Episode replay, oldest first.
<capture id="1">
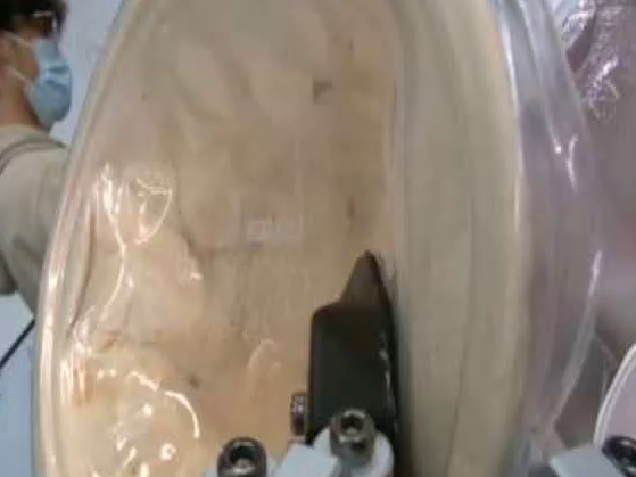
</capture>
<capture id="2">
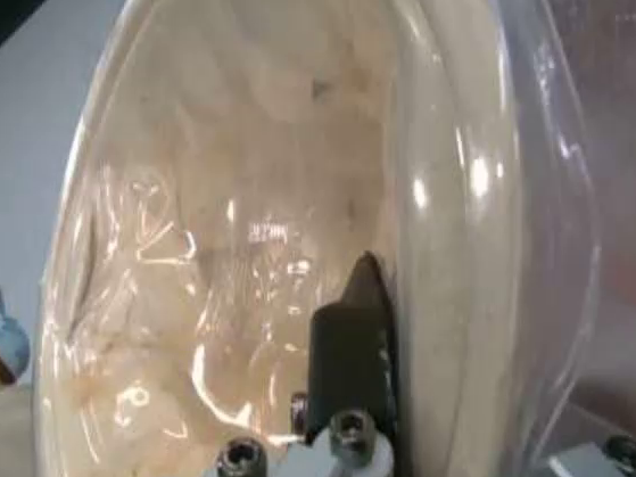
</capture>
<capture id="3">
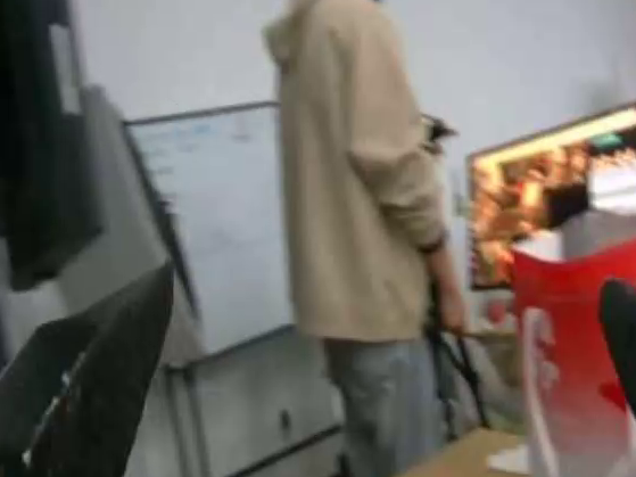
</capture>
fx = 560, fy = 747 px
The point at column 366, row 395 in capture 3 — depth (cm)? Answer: 143
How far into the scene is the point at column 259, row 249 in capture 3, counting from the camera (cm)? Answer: 315
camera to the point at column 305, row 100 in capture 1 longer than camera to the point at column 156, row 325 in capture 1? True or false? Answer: False
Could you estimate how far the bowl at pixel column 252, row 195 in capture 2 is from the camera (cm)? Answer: 19
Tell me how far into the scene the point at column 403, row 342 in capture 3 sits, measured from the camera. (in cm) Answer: 140
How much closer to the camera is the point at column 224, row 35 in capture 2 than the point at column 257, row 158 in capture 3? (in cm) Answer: 282
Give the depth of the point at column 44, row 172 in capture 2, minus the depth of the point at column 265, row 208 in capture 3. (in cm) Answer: 58
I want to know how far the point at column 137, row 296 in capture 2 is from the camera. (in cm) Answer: 20
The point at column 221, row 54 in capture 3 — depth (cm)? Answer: 321
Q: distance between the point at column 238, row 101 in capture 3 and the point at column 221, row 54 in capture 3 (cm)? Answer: 22
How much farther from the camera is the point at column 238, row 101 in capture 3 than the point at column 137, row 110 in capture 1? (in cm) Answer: 301
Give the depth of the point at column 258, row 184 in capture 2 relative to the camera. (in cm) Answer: 19
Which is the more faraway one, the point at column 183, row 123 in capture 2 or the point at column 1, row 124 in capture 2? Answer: point at column 1, row 124 in capture 2
